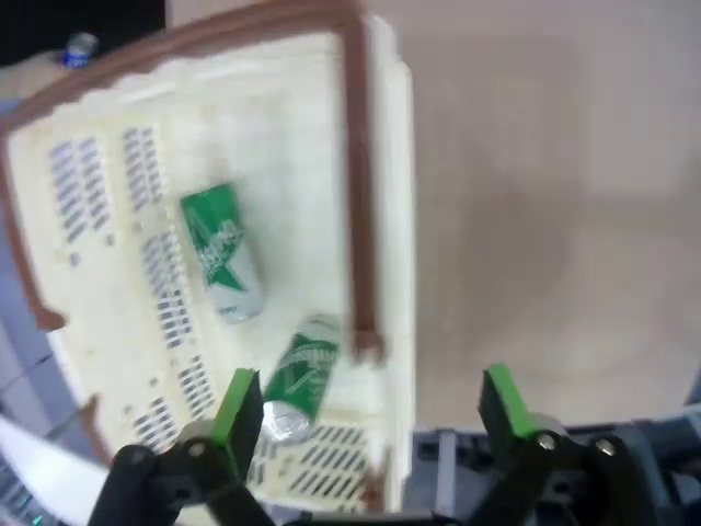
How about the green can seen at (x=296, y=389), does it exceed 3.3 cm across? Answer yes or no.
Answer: Yes.
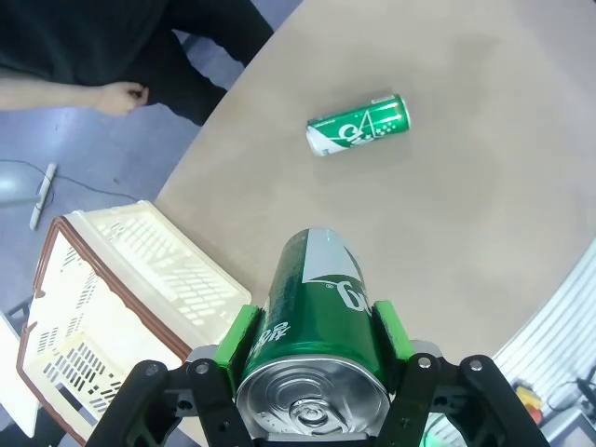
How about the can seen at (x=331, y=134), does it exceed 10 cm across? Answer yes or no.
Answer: No.
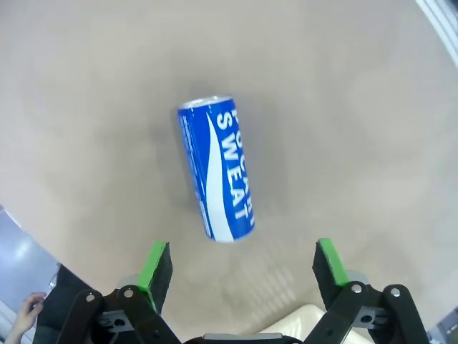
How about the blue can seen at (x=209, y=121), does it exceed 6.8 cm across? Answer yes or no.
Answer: No.
